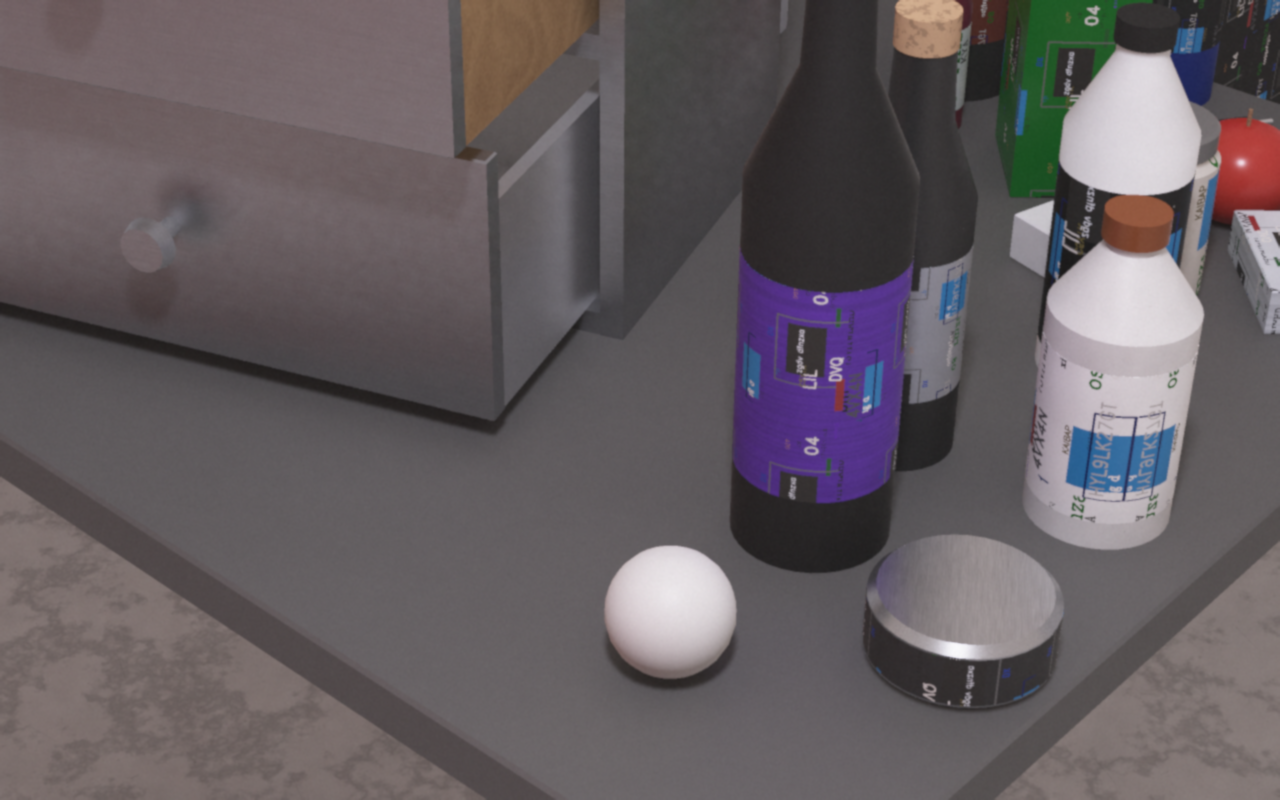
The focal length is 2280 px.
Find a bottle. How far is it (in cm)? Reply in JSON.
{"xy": [1113, 385], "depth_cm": 101.5}
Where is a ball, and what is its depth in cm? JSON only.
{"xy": [670, 612], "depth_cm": 94.9}
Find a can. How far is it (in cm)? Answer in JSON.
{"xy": [962, 621], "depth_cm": 96.3}
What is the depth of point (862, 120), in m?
0.94
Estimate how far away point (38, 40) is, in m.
1.07
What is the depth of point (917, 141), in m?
1.03
